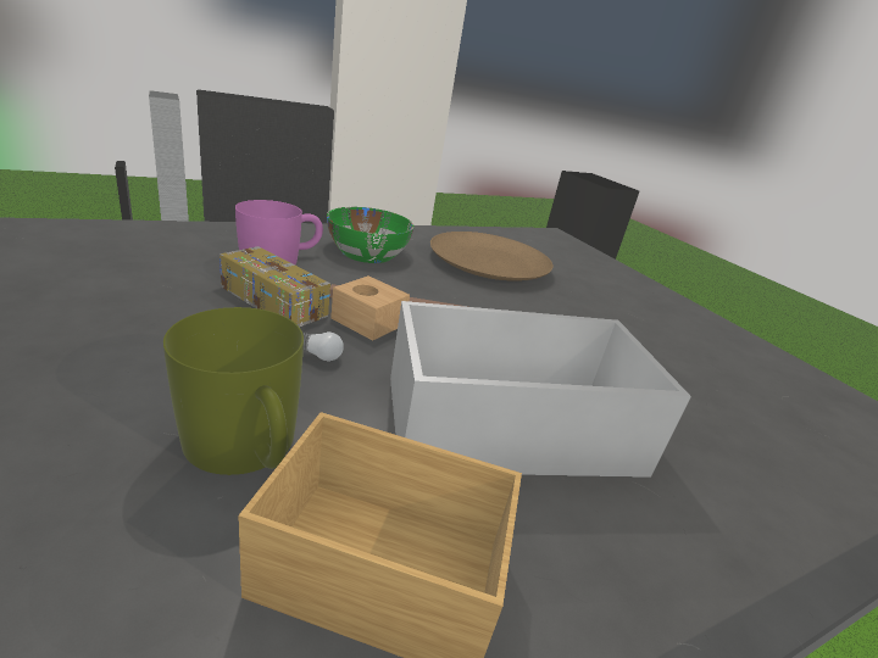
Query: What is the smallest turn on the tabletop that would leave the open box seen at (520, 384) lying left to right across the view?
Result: 8 degrees.
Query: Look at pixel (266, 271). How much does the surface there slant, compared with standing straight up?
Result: 89 degrees.
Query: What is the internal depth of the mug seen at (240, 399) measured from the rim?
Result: 7.9 cm.
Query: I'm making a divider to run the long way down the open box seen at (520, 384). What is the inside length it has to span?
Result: 19.8 cm.
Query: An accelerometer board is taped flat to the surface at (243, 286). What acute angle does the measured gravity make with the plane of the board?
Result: 0 degrees.
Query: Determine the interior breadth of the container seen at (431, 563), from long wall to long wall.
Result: 8.1 cm.
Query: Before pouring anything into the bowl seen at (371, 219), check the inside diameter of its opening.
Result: 12.2 cm.
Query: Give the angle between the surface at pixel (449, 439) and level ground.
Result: 90 degrees.
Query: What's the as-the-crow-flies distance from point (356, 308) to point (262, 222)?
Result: 18.6 cm.
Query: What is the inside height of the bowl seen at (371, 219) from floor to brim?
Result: 4.8 cm.
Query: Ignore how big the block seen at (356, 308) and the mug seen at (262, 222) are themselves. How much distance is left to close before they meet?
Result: 13.1 cm.
